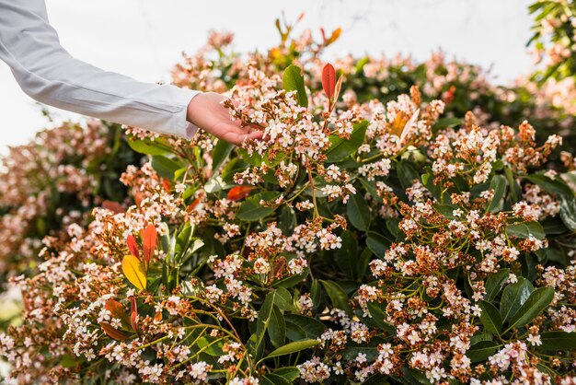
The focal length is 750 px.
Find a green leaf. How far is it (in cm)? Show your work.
Location: (262, 326)
Opposite edges: (254, 355), (271, 292)
Size in the image = sqrt((271 - 254)**2 + (355 - 292)**2) = 65 px
Actual size ~ 12.6 cm
Depth = focal length * actual size / size in the image = 750 * 12.6 / 65 = 145.4 cm
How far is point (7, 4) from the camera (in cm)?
147.9
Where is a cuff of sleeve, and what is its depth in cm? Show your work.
Location: (182, 114)
Opposite edges: (185, 88), (185, 138)
Size in the image = 138 - 88 = 50 px
Actual size ~ 9.8 cm
Depth = focal length * actual size / size in the image = 750 * 9.8 / 50 = 147.0 cm
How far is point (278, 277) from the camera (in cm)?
148.6
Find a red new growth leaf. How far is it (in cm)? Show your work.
Location: (149, 242)
Opposite edges: (147, 262), (151, 225)
Size in the image = sqrt((151 - 147)**2 + (262 - 225)**2) = 37 px
Actual size ~ 7.6 cm
Depth = focal length * actual size / size in the image = 750 * 7.6 / 37 = 154.1 cm
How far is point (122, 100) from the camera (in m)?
1.461
